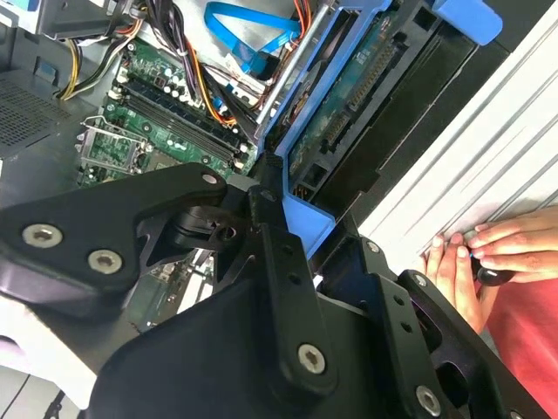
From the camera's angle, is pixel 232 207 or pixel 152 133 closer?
pixel 232 207

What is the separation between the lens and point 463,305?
454mm

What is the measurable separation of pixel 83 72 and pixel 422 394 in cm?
42.6

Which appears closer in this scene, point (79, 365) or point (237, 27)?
point (79, 365)

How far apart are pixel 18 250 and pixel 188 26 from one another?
355 millimetres

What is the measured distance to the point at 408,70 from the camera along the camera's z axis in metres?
0.108

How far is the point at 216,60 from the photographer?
0.370m

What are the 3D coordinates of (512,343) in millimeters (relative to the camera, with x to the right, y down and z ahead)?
(413, 240, 602)

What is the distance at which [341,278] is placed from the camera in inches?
4.90

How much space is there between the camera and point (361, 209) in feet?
0.825

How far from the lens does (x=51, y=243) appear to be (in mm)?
65

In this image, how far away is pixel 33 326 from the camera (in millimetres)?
63

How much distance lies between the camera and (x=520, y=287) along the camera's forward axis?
58.4 centimetres

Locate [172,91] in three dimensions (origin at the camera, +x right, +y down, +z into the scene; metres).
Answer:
(-0.112, -0.122, 0.364)

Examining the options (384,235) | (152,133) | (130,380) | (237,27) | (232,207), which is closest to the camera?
(130,380)

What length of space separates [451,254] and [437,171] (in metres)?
0.116

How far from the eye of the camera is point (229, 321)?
74 millimetres

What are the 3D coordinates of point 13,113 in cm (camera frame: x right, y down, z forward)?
(-24.3, -8.6, 31.3)

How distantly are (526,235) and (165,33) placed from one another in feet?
1.433

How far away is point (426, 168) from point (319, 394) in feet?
1.346

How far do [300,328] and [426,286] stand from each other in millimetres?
67

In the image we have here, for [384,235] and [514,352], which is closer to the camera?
[384,235]

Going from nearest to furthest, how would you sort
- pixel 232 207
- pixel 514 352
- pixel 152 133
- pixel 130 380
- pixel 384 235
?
pixel 130 380 < pixel 232 207 < pixel 152 133 < pixel 384 235 < pixel 514 352
